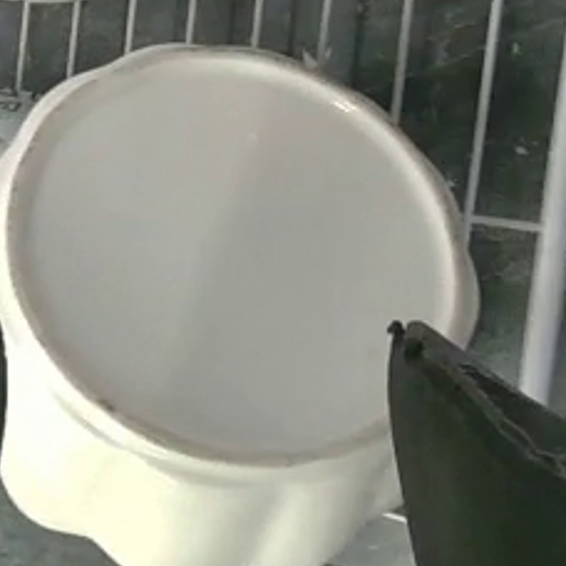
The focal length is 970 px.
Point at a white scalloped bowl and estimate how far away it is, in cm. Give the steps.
Position in the image: (165, 242)
Endpoints: (91, 537), (321, 78)
Apparent size = √((321 − 91)² + (537 − 78)²) = 513 px
Physical size ≈ 12.5 cm
Depth = focal length × physical size ÷ apparent size = 970 × 12.5 ÷ 513 = 23.6 cm
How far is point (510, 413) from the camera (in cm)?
10.4
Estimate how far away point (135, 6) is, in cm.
40.0
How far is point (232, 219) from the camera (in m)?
0.230
